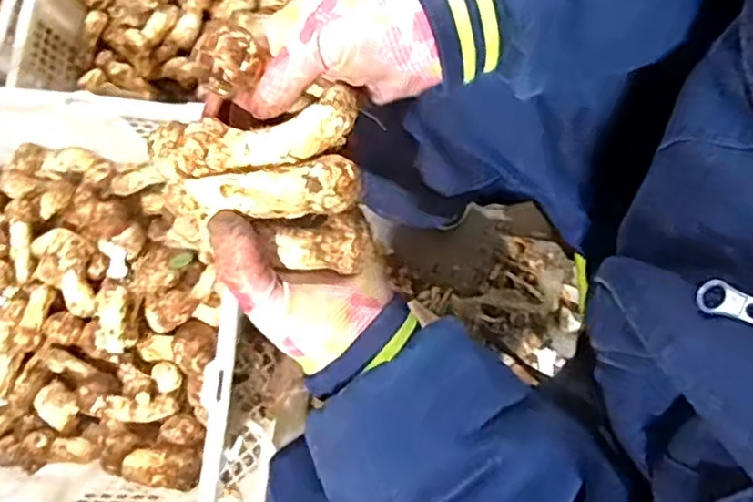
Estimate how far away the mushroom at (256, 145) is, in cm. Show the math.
Opposite edges: (150, 163), (358, 112)
Physical span ≈ 10.6 cm
Span in the image = sqrt((358 - 150)^2 + (163 - 112)^2) = 214 px
Focal length ≈ 640 px
Distance from the camera = focal length * physical span / span in the image = 640 * 10.6 / 214 = 31.7 cm
